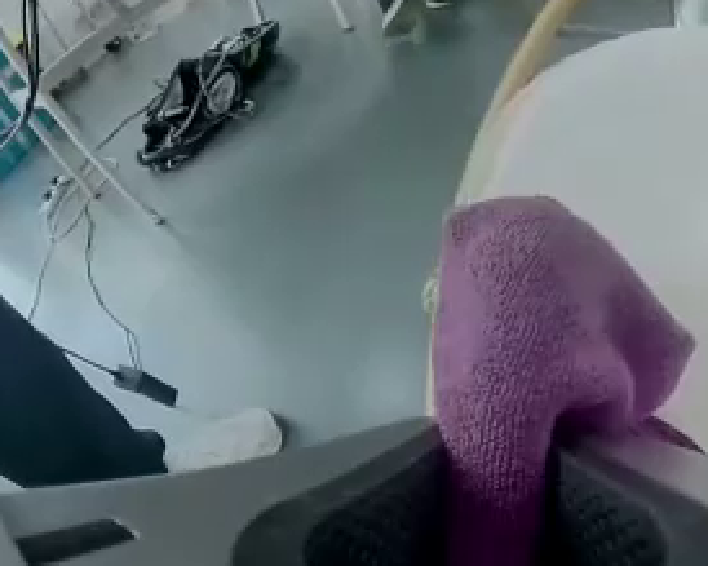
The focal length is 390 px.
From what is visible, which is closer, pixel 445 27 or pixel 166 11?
pixel 445 27

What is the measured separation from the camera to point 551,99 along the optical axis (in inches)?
6.07

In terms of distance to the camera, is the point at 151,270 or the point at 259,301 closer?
the point at 259,301

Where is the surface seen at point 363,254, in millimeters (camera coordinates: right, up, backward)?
(17, 57, -818)

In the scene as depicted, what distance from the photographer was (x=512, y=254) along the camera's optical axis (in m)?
0.09

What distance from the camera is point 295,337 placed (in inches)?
30.67

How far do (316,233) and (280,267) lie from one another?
106mm

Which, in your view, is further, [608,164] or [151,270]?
[151,270]

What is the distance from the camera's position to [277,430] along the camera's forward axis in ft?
2.21

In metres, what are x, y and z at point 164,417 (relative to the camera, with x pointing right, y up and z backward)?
(-0.386, -0.266, -0.804)

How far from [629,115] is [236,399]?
76.9 centimetres

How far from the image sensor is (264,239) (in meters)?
0.95

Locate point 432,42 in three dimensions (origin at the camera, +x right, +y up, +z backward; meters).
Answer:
(0.226, 0.827, -1.196)

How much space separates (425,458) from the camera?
3.43 inches

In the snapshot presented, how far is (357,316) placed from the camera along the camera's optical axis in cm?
75.0

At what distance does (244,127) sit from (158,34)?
2308 mm

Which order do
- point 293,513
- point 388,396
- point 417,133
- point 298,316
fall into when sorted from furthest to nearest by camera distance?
point 417,133 > point 298,316 > point 388,396 > point 293,513

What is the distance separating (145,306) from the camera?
988mm

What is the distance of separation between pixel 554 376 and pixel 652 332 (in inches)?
1.49

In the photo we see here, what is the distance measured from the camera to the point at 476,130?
88.9 cm

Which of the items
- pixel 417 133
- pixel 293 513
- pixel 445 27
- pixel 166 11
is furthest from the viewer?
pixel 166 11

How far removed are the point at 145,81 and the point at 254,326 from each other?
2.02 m

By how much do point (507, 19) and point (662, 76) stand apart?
4.487ft
